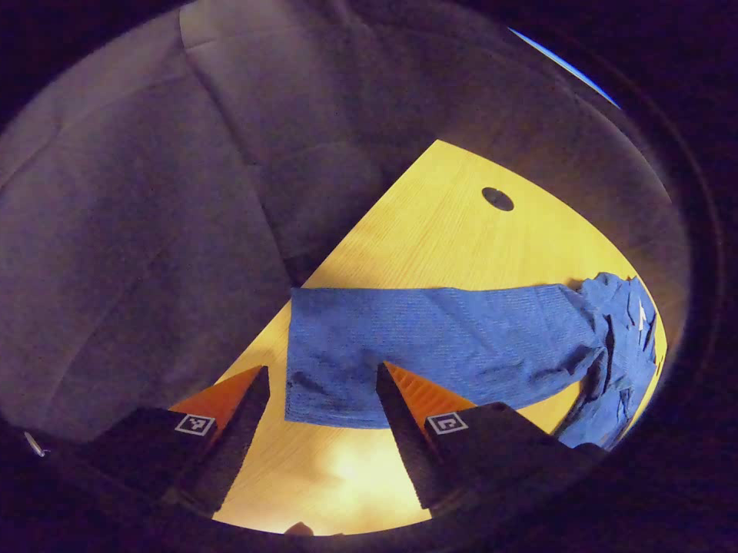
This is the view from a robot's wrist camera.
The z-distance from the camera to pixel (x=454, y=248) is 0.279 m.
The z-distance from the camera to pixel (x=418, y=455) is 0.071 m.
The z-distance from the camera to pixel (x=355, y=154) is 0.460 m.
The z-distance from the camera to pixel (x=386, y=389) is 0.131 m.
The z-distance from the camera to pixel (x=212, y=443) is 0.053 m.
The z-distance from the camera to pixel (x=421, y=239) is 0.282 m.
